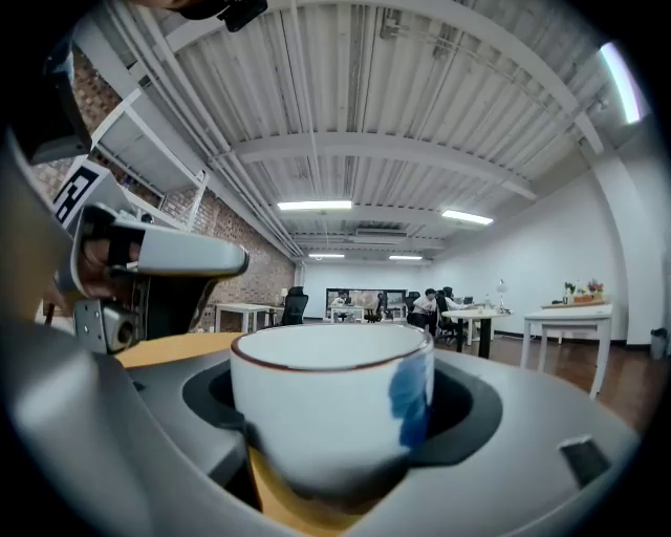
[request] Give me the difference in range between pixel (432, 260) and pixel (458, 200), the first being farther. Answer in m.
[reply] 2.13 m.
[request] Estimate the distance between the camera and pixel (328, 201). Answer in m.
[reply] 2.14 m.
[request] From this vantage point, how far off is pixel (314, 220)? Answer in m.
[reply] 3.80 m.
[request] Are the camera and pixel (303, 180) more than 1 m apart?
[reply] Yes.
[request] Compare the depth of pixel (450, 341) and pixel (432, 257); which is closer to the camera?
[reply] Pixel (450, 341).
[request] how far between pixel (314, 220) and pixel (328, 201)
Answer in m.
[reply] 1.73 m.
